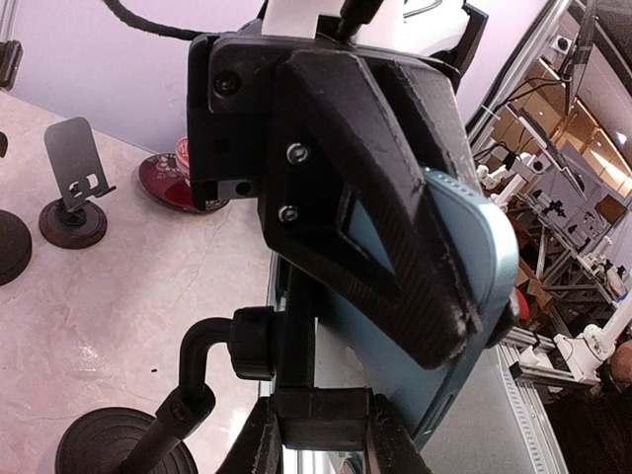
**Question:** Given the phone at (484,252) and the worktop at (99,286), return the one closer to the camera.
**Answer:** The phone.

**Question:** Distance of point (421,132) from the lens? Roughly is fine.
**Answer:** About 3 inches.

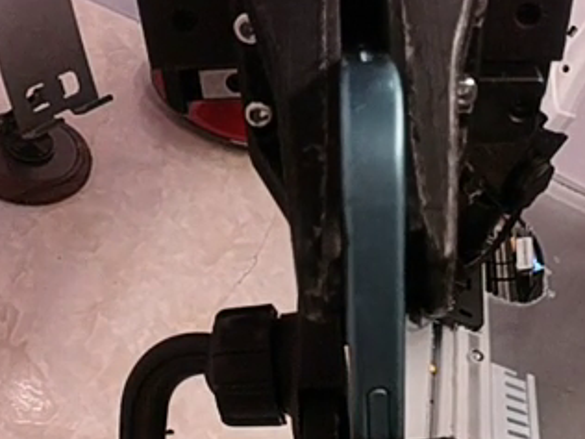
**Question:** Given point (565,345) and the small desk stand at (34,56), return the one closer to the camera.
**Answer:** The small desk stand at (34,56).

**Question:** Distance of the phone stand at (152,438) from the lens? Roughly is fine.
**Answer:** About 5 inches.

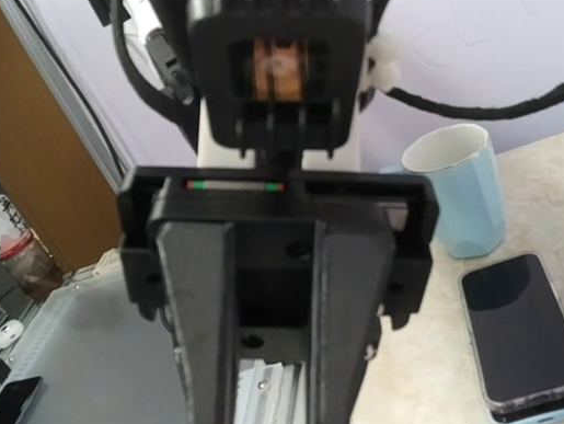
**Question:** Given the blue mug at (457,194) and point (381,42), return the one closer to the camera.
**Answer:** Point (381,42).

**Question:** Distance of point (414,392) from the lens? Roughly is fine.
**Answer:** About 17 inches.

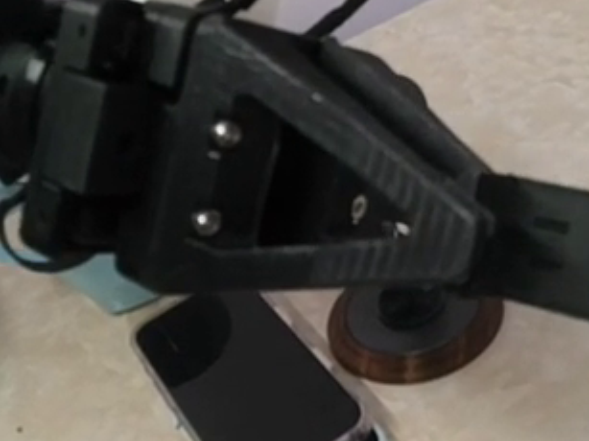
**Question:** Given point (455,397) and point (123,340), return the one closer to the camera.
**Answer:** Point (455,397).

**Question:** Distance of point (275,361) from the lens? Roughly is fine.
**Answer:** About 19 inches.

